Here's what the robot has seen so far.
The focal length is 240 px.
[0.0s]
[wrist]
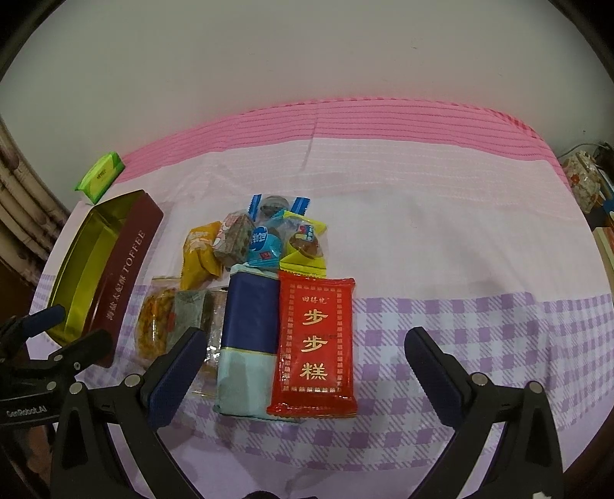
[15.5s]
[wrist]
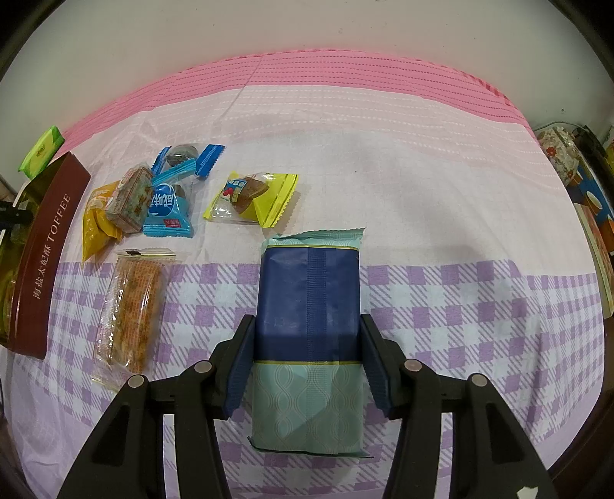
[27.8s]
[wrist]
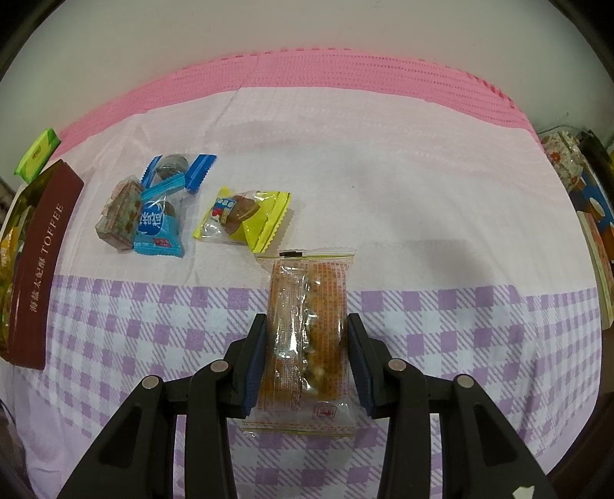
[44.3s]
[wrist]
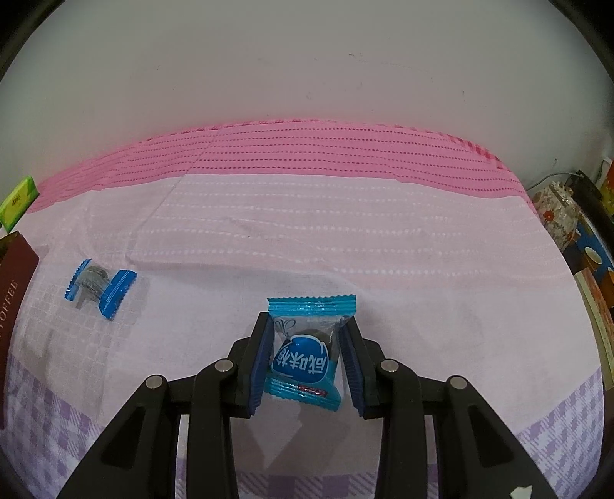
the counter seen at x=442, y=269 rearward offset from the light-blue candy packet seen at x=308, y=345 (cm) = 6
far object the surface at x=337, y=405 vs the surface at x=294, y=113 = surface at x=294, y=113
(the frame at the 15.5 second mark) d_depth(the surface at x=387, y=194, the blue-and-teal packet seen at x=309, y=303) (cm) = 5
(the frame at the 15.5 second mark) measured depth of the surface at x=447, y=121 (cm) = 22
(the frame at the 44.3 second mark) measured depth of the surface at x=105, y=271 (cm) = 13
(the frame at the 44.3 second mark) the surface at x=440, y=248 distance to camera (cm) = 17
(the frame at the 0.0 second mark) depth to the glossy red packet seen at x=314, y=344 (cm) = 16
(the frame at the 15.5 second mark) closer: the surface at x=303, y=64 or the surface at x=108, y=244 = surface at x=108, y=244
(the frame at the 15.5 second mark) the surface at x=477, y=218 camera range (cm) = 15
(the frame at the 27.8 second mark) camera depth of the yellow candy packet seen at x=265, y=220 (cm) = 13
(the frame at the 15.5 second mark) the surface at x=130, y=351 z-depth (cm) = 10
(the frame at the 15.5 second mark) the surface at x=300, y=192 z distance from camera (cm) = 16
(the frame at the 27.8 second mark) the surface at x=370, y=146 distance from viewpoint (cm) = 18
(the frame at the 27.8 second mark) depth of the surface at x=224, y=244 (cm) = 15
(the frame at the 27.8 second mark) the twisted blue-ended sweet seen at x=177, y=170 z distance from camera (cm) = 16
